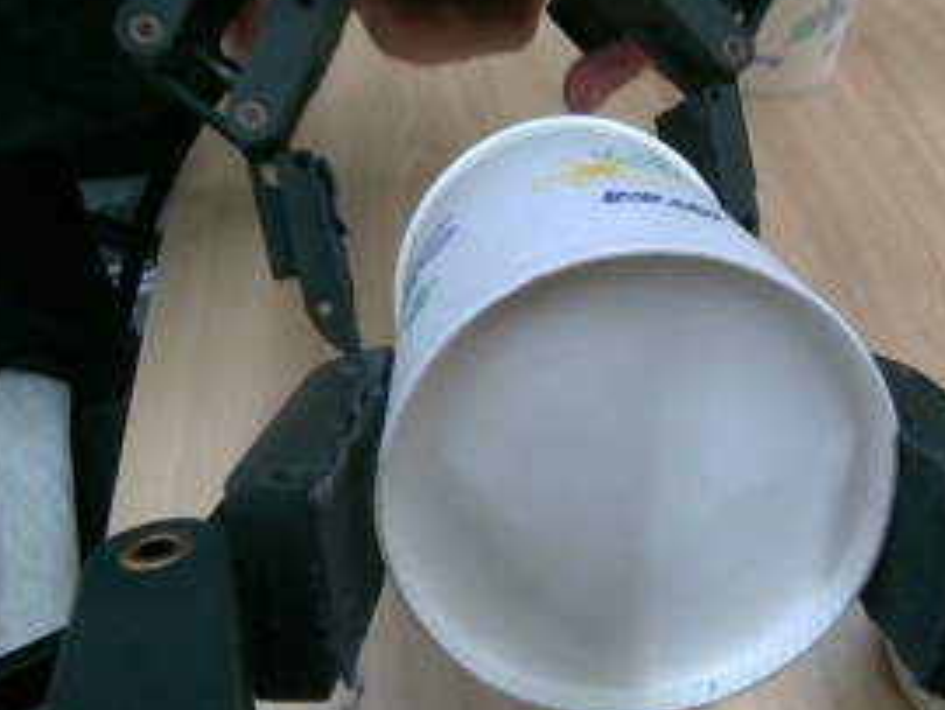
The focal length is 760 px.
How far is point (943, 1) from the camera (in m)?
0.374
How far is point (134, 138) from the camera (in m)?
0.376
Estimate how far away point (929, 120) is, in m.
0.324
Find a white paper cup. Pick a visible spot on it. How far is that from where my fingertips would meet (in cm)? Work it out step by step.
Where the fingertips would meet: pixel (604, 407), depth ~ 11.2 cm
White paper cup: pixel (642, 438), depth ~ 7.7 cm
Forward = object depth - fingertip depth = 7.7 - 11.2 = -3.5 cm
Right of the fingertips ~ 0.1 cm
Down from the fingertips ~ 0.1 cm
Total distance = sqrt(forward**2 + right**2 + down**2) = sqrt((-3.5)**2 + 0.1**2 + 0.1**2) = 3.5 cm
